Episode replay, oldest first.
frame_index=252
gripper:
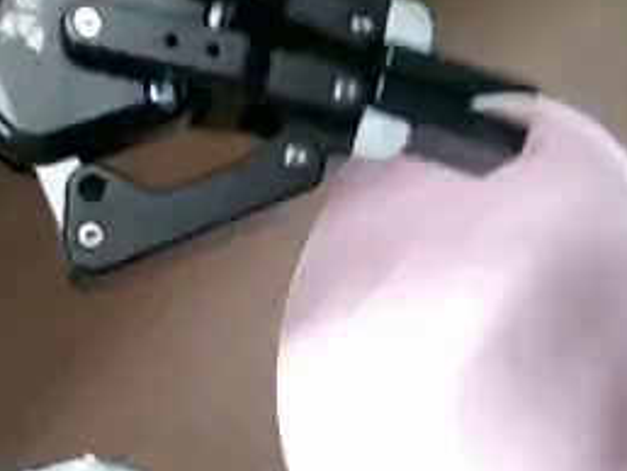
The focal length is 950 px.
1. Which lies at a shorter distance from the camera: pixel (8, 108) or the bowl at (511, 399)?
Pixel (8, 108)
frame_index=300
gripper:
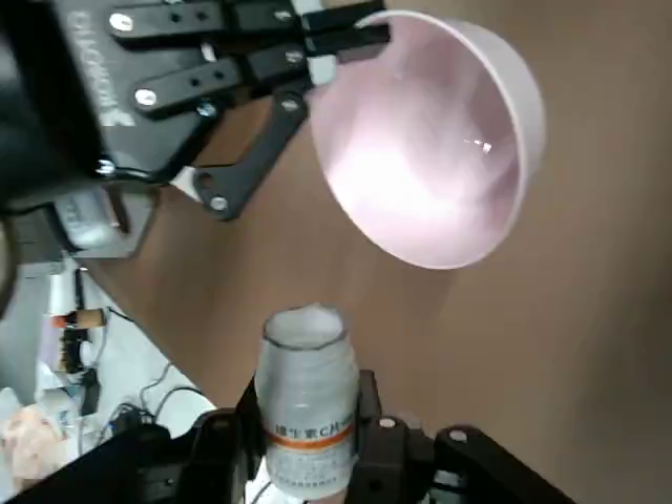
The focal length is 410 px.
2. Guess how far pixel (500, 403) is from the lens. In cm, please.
~36.0 centimeters
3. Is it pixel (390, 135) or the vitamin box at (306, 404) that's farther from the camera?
Pixel (390, 135)
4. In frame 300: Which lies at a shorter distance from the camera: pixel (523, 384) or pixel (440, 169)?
Pixel (440, 169)
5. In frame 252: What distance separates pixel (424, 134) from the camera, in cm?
~21.3 centimeters
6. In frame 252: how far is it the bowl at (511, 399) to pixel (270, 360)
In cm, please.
~30.9 centimeters
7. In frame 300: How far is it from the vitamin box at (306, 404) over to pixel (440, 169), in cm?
~14.6 centimeters
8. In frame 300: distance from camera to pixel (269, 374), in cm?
~12.2 centimeters
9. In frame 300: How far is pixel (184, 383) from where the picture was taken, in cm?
~71.5 centimeters
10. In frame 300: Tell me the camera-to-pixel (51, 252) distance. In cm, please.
~75.3 centimeters
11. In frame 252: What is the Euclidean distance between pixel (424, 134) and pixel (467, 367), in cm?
~7.0 centimeters
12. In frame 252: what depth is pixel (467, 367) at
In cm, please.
~25.2 centimeters
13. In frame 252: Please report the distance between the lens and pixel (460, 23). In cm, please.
~66.4 centimeters
